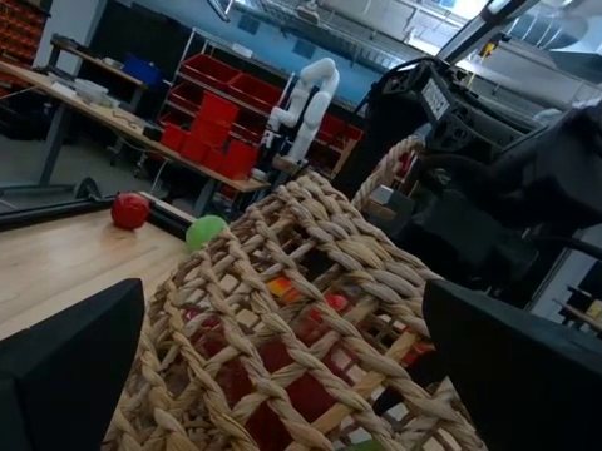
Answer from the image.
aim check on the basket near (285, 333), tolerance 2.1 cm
No
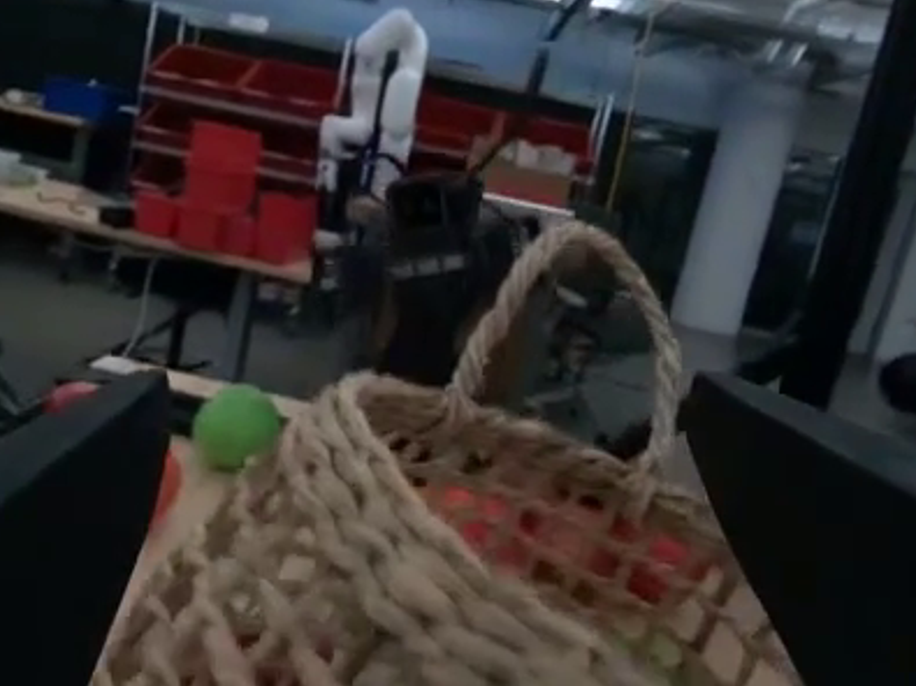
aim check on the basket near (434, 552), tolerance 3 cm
No
